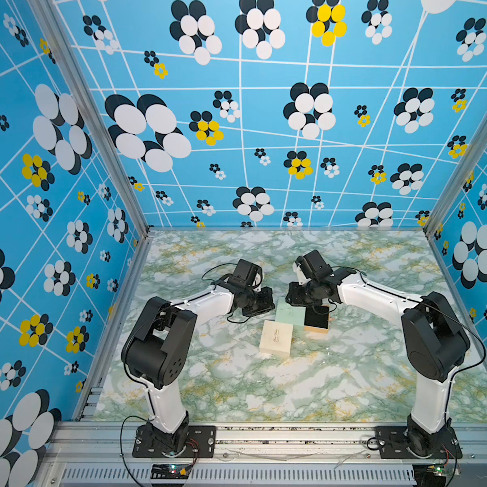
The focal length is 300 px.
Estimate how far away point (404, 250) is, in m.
1.160
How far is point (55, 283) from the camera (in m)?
0.772
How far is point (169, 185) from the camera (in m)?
1.100
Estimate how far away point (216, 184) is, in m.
1.097
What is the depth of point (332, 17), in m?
0.739
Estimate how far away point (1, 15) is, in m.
0.612
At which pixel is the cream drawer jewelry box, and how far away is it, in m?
(275, 337), 0.894 m
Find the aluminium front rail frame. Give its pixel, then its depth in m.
(91, 453), 0.742 m
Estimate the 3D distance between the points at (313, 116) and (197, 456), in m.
0.992
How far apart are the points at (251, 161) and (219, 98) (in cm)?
22.4
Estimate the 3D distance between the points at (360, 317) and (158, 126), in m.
0.887
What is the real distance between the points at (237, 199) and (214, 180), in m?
0.120
